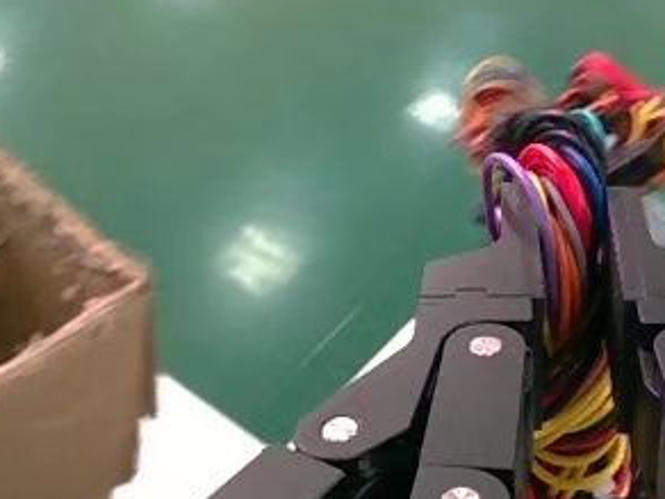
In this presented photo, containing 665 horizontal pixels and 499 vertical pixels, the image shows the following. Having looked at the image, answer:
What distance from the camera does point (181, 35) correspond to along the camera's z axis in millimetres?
2266

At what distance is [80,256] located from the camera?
45.2 centimetres

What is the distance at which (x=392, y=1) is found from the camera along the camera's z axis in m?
2.552

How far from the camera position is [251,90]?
2.169m

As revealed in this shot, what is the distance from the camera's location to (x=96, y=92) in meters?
2.076

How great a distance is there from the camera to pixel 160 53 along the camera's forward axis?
2207mm

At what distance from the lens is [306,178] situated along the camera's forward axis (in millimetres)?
2003

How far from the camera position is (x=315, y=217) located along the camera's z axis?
6.328ft

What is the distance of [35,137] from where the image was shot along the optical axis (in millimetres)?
1950
